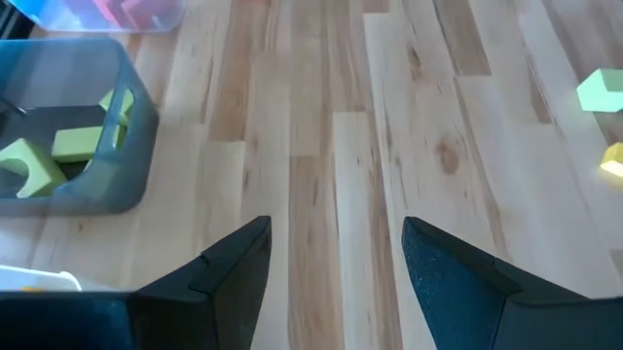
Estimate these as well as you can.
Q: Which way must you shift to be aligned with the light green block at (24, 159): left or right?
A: Left.
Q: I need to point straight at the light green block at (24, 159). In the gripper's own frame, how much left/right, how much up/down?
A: Left: 0.265 metres / down: 0.023 metres.
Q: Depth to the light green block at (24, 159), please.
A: 0.274 metres.
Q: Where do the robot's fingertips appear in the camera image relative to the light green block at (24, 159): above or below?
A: Below.
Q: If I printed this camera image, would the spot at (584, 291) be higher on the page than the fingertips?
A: No.
